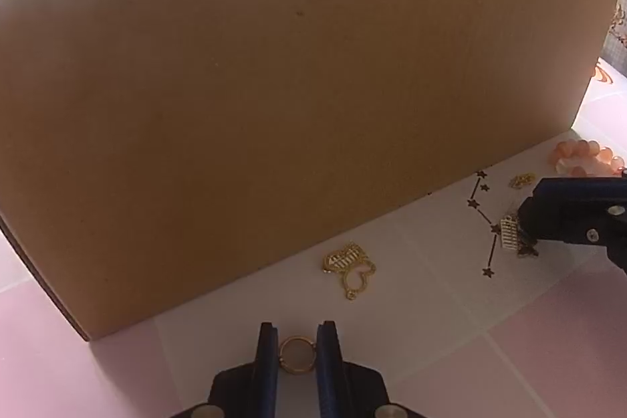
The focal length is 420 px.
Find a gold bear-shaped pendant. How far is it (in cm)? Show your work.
Position in the image: (349, 267)
Edge pixels: (335, 250), (366, 288)
Span in pixels = √((366 - 335)² + (288 - 250)²) = 49 px
Real span ≈ 2.0 cm
Distance from the camera = focal length × real span / span in pixels = 420 × 2.0 / 49 = 17.1 cm
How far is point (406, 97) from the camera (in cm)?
13.2
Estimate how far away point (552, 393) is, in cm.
12.0
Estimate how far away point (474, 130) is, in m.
0.169
